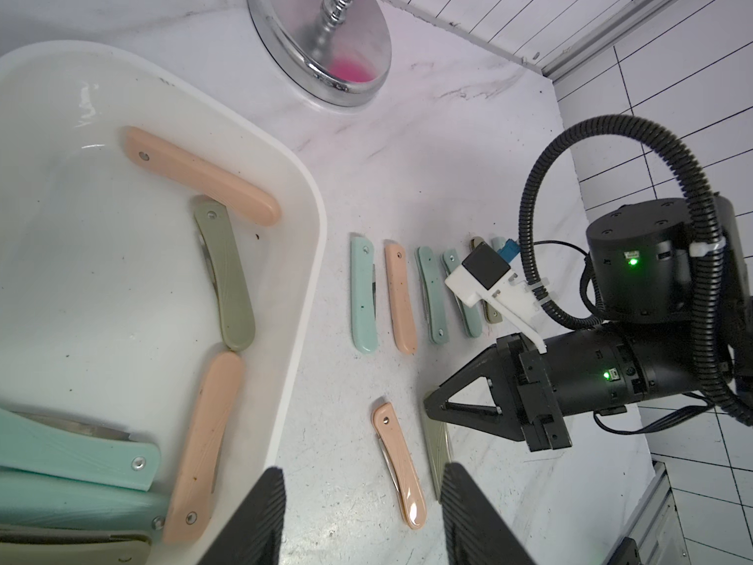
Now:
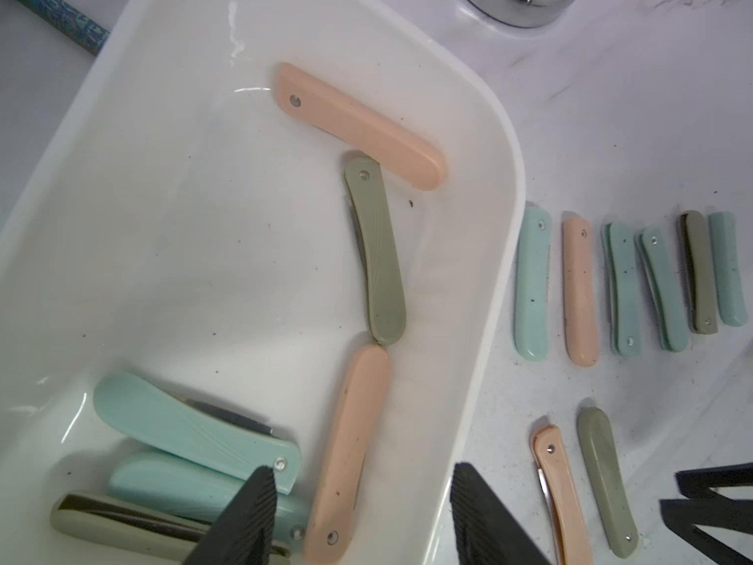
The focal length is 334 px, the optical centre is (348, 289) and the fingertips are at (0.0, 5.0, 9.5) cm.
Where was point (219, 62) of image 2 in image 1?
[68, 124]
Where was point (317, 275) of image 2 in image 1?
[172, 298]
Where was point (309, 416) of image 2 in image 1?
[169, 419]
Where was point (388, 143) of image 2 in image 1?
[228, 191]
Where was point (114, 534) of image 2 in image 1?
out of view
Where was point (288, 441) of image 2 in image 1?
[147, 442]
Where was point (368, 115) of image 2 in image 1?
[209, 169]
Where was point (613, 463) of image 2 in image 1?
[439, 425]
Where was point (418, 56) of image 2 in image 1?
[237, 131]
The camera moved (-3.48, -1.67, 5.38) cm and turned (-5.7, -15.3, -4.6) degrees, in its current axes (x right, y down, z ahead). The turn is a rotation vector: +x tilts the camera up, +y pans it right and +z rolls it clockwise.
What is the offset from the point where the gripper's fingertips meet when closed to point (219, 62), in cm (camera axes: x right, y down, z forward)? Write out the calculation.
Same point in image 1: (68, 124)
Lens distortion: small
With the camera's turn undone = (68, 124) rotated by (5.7, 15.3, 4.6) degrees = (197, 94)
Disparity in y = 94 - 62 = 32 px
Pixels from centre = 94 - 289 = -195 px
Depth = (focal length * move down - pixels from centre * move ahead) / disparity = (334 * (-1.67) - (-195) * 5.38) / 32 = (-557.78 - (-1049.1)) / 32 = 491.32 / 32 = 15.4 cm
Right of the camera: about -6.0 cm
Down from the camera: about -9.8 cm
From the fingertips = (right, down, depth) - fingertips = (-6.0, -9.8, 15.4) - (0.0, 5.0, 9.5) = (-6.0, -14.8, 5.9) cm
Would the fingertips close on that exact spot? no
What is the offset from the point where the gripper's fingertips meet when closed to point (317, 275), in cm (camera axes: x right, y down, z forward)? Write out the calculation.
Same point in image 1: (172, 298)
Lens distortion: small
With the camera's turn undone = (172, 298) rotated by (5.7, 15.3, 4.6) degrees = (275, 256)
Disparity in x = 275 - 317 = -42 px
Pixels from centre = 275 - 348 = -73 px
Depth = (focal length * move right - pixels from centre * move ahead) / disparity = (334 * (-3.48) - (-73) * 5.38) / (-42) = (-1162.32 - (-392.74)) / (-42) = -769.58 / (-42) = 18.3 cm
Right of the camera = (x - centre x) * depth / focal length = (317 - 348) * 18.3 / 334 = -1.7 cm
Down from the camera = (y - centre y) * depth / focal length = (275 - 289) * 18.3 / 334 = -0.8 cm
From the fingertips = (right, down, depth) - fingertips = (-1.7, -0.8, 18.3) - (0.0, 5.0, 9.5) = (-1.7, -5.8, 8.8) cm
Would the fingertips close on that exact spot? no
